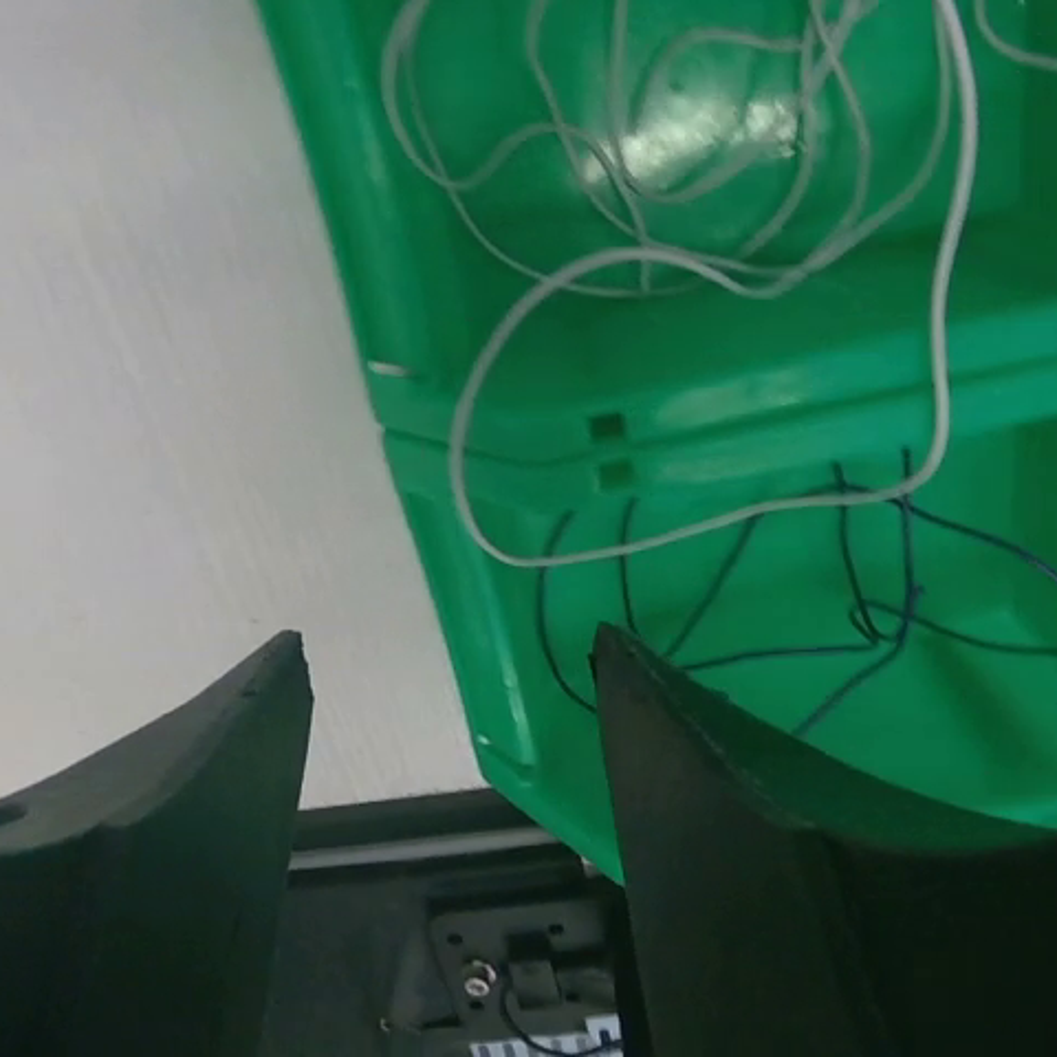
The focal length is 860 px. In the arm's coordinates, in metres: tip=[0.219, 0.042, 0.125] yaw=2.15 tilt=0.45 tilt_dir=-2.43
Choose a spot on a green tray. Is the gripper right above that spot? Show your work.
Green tray: pixel (1040, 738)
Going straight down, the gripper lands at: (468, 525)
Offset right in the image: about 0.146 m
Offset up in the image: about -0.061 m
Image right, in the arm's axes = (cos(yaw), sin(yaw)) = (cos(2.15), sin(2.15)) = (-0.547, 0.837)
Image up, in the arm's axes = (-sin(yaw), cos(yaw)) = (-0.837, -0.547)
Move = offset right * image right + offset up * image up = 0.146 * (-0.547, 0.837) + (-0.061) * (-0.837, -0.547) = (-0.029, 0.156) m
Target = tip + move = (0.219, 0.042) + (-0.029, 0.156) = (0.190, 0.198) m
Distance to move = sqrt((-0.029)^2 + 0.156^2) = 0.159 m
Lined up (within 0.02 m)? 0.159 >= 0.02, so no
